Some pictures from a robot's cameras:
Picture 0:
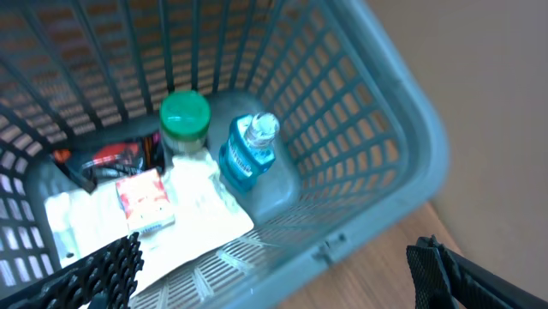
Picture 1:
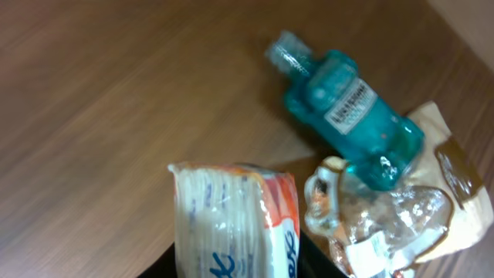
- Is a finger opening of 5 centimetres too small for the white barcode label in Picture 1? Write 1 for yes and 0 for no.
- 0
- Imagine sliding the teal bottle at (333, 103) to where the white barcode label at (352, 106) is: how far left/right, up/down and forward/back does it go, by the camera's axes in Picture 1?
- right by 1.7 centimetres, down by 0.3 centimetres and forward by 0.3 centimetres
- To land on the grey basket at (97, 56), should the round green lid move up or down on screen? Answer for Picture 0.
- up
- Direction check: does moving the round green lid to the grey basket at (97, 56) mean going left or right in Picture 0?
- left
